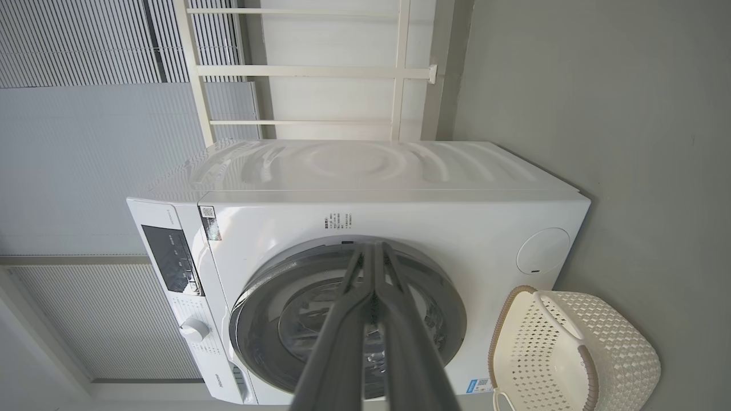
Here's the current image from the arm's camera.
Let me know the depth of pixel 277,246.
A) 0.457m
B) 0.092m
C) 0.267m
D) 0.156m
A
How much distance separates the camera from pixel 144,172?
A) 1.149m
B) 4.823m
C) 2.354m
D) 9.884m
A
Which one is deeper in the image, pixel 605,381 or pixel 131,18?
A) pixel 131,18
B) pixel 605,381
A
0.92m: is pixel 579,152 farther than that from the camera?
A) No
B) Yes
A
